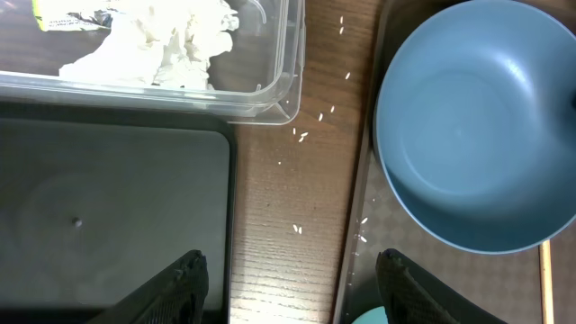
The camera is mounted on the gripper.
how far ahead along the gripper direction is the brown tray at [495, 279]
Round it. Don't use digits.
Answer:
Five inches.
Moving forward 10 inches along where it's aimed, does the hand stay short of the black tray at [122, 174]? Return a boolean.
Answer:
False
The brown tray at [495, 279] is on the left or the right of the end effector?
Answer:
Right.
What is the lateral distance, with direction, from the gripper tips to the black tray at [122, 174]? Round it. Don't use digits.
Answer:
Left: five inches.
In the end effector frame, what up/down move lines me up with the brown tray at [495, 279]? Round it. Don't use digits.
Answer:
Down: six inches.
